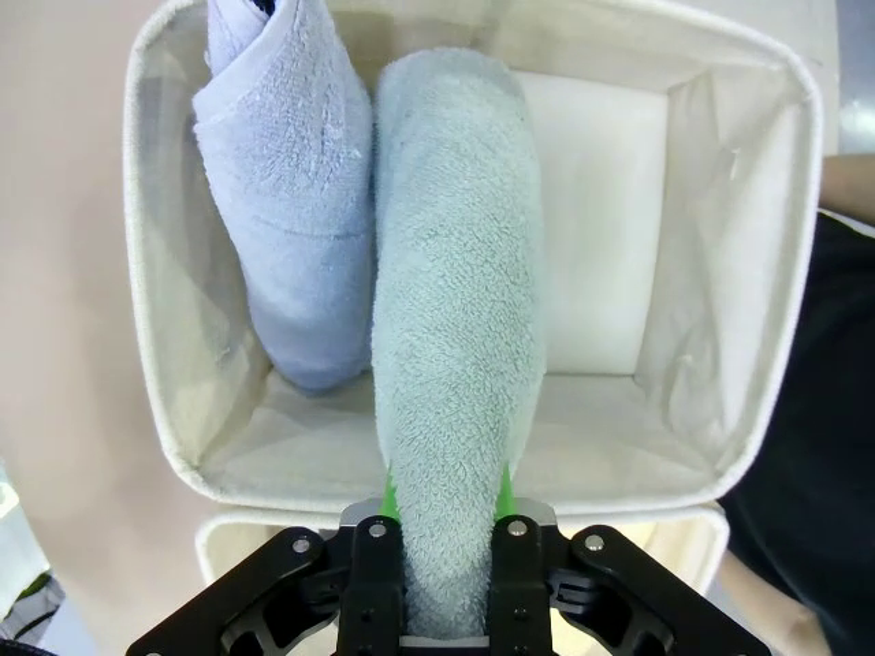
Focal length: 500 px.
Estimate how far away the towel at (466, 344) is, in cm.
14.1
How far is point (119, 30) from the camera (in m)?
0.247
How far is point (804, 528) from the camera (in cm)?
26.2
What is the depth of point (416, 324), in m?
0.129
